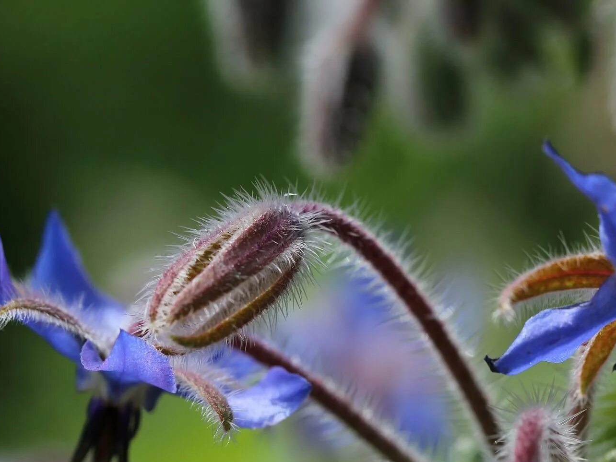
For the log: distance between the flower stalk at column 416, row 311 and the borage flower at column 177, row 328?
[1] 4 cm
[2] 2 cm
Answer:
2
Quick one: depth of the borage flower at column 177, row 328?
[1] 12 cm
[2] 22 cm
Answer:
1
